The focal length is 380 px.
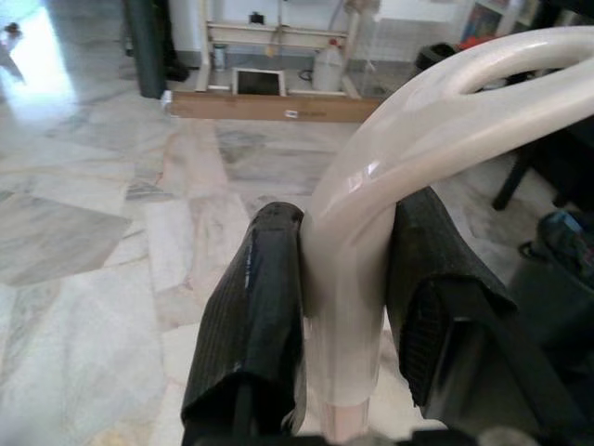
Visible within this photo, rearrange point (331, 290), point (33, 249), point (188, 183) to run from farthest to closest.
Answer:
point (188, 183) → point (33, 249) → point (331, 290)

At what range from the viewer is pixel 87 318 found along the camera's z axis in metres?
0.857

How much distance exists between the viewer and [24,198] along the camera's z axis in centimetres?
113.4

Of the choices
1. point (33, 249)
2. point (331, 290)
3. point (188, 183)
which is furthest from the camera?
point (188, 183)

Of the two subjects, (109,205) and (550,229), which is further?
(109,205)

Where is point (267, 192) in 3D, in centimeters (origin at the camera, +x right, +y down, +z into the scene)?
(-10.0, -8.1, 125.7)

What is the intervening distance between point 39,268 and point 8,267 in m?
0.074

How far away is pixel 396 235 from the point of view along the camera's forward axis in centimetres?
7.6

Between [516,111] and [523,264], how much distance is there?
0.953 m

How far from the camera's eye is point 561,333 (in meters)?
0.810

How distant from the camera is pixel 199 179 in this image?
4.200 ft

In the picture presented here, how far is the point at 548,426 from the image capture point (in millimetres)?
80

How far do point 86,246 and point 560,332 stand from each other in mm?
1169

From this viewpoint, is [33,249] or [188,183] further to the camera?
[188,183]

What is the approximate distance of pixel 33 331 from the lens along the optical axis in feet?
2.700

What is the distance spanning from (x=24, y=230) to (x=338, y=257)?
1228mm

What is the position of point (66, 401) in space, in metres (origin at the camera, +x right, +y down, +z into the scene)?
(-0.449, 0.359, 0.725)

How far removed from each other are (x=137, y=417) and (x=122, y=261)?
408 mm

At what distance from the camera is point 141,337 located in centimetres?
83.2

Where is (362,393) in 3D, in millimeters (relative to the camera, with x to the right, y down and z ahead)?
(20, 55, 116)

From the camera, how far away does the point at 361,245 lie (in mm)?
70

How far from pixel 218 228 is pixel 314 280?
1.060 meters
